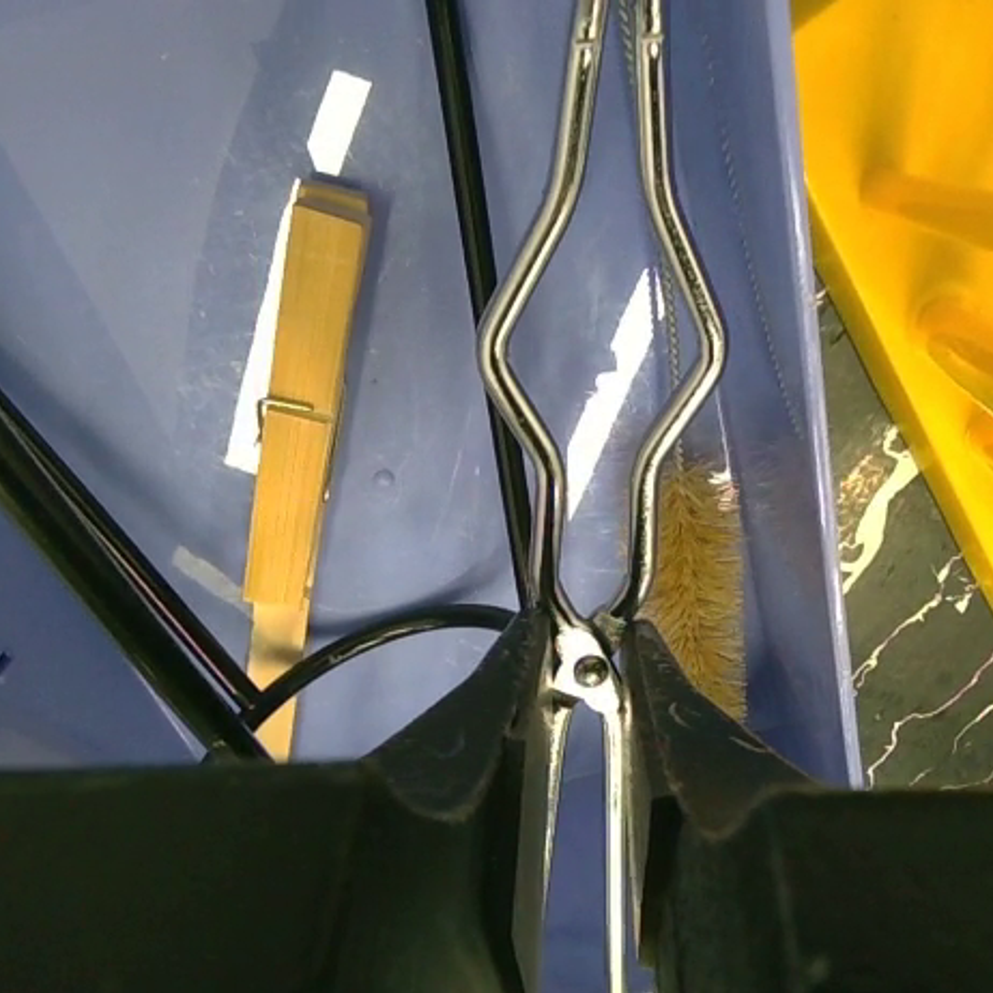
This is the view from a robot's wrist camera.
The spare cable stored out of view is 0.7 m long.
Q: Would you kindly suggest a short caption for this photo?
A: Gripper over tools in a container
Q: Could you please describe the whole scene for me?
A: A dark gripper reaches over a blue container holding shiny metal tongs, a wooden clamp shaped like a clothes peg, a bristly brush and some black rods. To the right, a yellow object rests on a dark surface with pale veins.
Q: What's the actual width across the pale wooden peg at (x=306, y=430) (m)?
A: Around 0.016 metres.
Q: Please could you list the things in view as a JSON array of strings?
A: ["metal tongs", "wooden peg-like clamp", "bristle brush", "black rods", "blue container", "yellow object", "dark veined surface", "gripper fingers"]
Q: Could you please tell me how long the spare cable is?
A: The spare cable is 0.7 m long.
